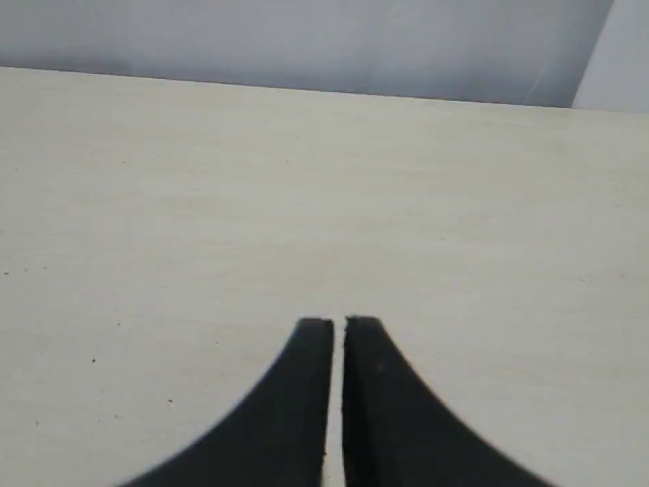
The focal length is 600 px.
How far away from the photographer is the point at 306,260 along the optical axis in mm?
429

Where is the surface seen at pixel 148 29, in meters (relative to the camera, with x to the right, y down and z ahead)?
(-0.199, -0.242, 0.682)

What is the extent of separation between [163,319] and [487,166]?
1.120 feet

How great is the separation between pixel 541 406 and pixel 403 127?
0.360m

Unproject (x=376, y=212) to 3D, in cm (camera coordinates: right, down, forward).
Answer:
(4.2, -2.5, 48.7)

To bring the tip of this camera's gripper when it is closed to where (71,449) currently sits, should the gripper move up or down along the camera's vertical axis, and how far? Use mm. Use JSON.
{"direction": "down", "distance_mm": 75}

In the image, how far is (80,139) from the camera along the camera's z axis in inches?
21.73

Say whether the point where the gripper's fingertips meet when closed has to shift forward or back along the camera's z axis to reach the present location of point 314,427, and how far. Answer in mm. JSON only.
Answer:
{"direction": "back", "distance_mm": 44}

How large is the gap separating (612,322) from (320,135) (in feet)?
1.045

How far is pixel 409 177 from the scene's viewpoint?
540mm

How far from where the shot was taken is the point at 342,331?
0.354 feet

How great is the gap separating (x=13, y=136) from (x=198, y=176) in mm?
181

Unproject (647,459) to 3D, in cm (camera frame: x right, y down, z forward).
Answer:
(16.6, 11.1, 31.3)

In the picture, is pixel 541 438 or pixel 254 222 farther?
pixel 254 222

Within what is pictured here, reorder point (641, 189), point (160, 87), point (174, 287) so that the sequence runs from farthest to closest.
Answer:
point (160, 87), point (641, 189), point (174, 287)

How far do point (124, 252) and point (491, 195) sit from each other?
0.305m

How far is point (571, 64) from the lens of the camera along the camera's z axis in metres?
0.686

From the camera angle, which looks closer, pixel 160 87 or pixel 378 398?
pixel 378 398

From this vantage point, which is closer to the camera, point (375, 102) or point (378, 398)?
point (378, 398)

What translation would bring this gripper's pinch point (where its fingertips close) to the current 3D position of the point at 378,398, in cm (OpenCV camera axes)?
(0.5, -0.2, -3.7)

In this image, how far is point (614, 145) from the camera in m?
0.630

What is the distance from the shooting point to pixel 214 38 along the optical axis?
0.685 m

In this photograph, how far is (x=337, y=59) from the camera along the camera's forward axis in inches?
27.27

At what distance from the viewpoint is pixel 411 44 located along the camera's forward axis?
0.679m

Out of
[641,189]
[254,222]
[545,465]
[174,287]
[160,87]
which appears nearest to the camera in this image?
[545,465]

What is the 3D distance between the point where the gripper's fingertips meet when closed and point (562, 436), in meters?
0.246

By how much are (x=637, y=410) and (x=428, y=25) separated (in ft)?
1.547
